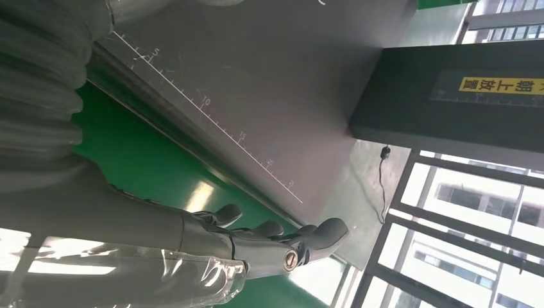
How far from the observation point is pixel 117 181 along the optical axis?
0.238m
